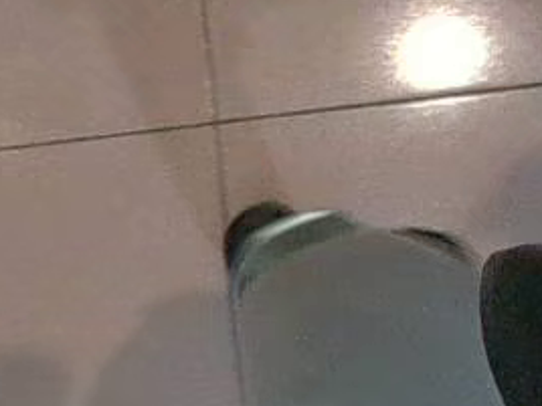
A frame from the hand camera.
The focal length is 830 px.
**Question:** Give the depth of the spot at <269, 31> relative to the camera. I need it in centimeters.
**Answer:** 62.3 centimeters

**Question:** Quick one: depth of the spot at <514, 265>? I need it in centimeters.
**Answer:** 10.1 centimeters

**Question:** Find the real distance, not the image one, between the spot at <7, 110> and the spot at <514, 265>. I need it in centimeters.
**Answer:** 58.6 centimeters

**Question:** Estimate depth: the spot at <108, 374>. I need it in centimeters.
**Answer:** 63.5 centimeters

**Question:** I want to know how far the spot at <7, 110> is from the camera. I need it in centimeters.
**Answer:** 63.2 centimeters

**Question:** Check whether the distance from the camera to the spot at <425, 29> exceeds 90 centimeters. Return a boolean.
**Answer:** false

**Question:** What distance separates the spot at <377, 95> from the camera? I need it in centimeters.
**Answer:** 62.3 centimeters

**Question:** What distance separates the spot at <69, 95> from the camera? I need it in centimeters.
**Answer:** 62.8 centimeters

